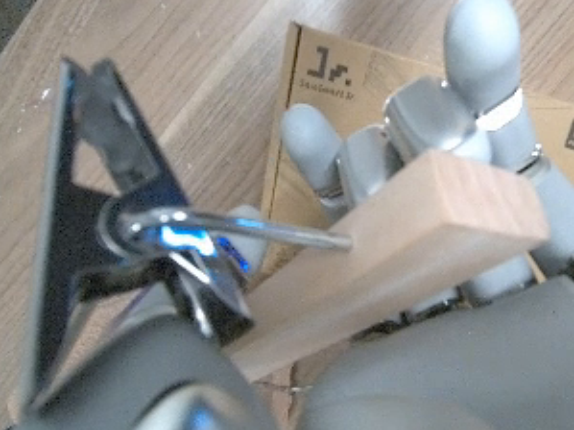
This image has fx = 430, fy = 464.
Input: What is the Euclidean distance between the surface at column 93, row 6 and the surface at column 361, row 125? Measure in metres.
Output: 0.195m.
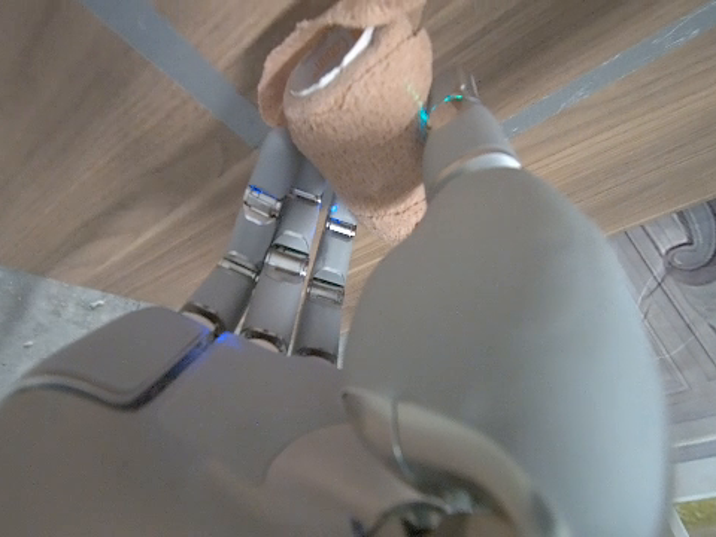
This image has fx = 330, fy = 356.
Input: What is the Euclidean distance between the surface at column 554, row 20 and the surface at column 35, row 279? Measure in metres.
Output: 0.380m.
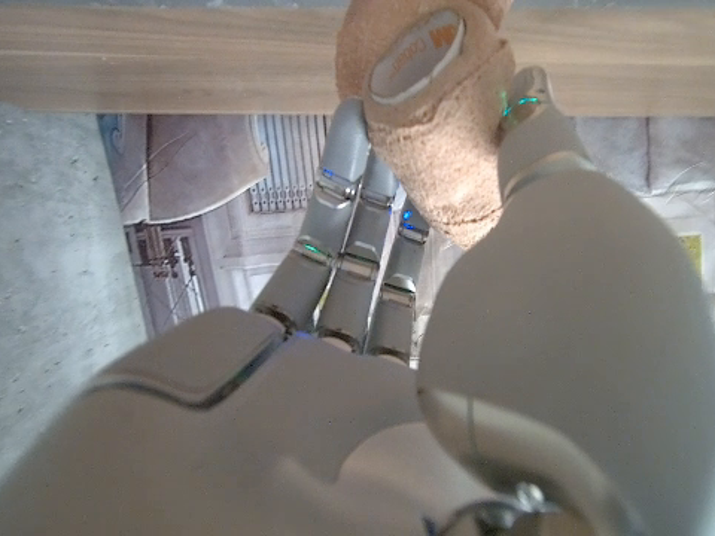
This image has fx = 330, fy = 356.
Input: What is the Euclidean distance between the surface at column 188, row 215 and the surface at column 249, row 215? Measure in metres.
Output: 0.086m.
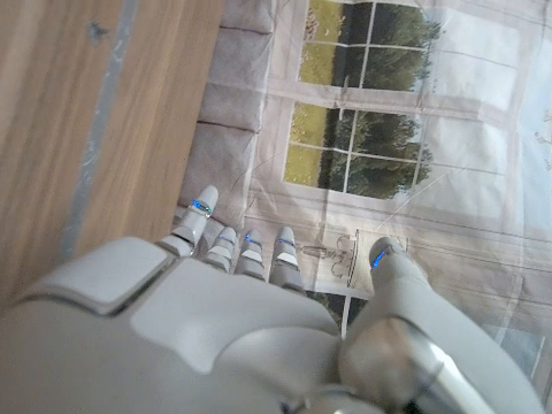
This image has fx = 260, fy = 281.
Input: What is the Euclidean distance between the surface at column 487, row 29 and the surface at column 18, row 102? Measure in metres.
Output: 0.703m.
